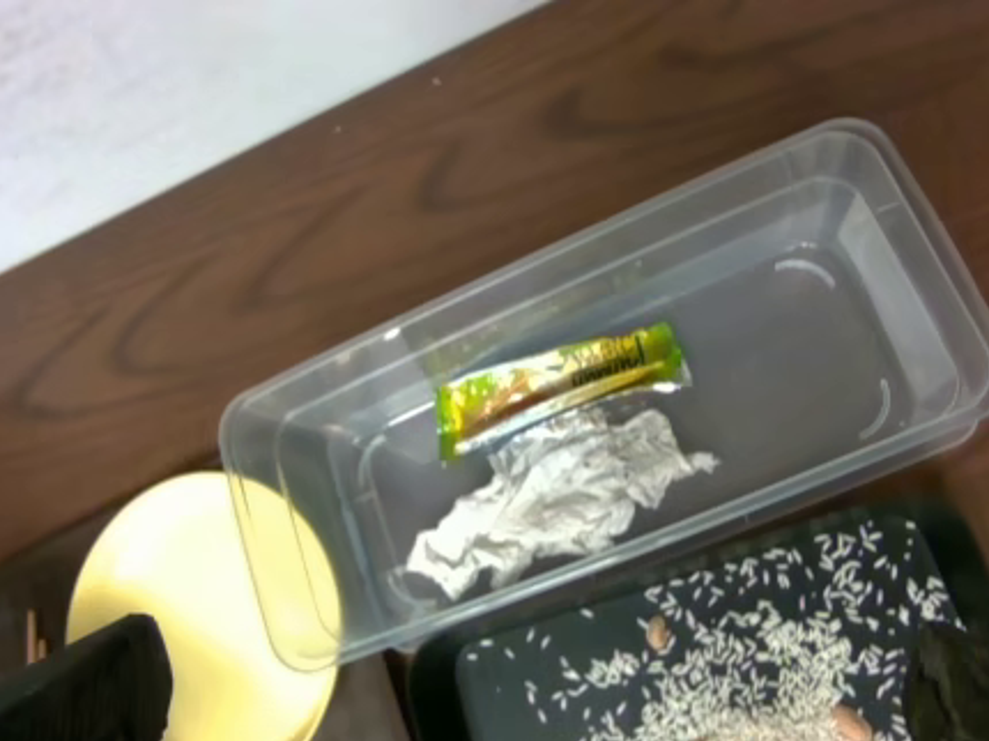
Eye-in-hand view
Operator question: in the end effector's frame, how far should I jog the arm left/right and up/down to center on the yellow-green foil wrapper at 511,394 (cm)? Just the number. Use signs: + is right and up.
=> -1.0, -8.6
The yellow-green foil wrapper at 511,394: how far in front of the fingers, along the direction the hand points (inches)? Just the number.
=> 11.6
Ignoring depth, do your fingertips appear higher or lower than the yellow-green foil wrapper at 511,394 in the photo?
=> lower
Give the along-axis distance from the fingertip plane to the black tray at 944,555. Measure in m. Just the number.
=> 0.218
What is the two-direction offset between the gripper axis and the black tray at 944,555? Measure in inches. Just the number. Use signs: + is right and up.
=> 7.6, -5.3
